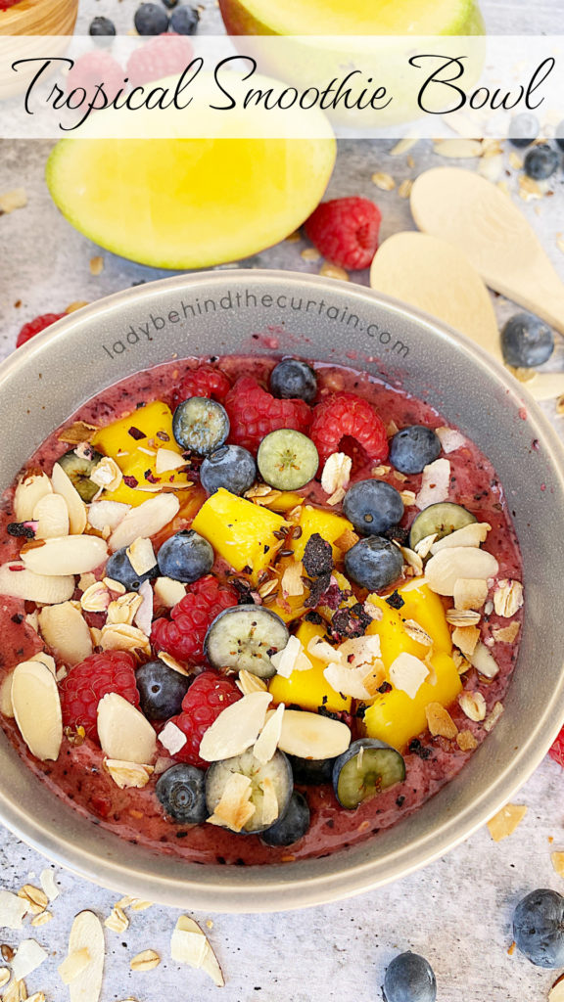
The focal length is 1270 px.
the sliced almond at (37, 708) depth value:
297mm.
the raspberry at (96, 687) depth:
294mm.
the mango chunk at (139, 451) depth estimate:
325mm.
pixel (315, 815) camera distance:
295mm.
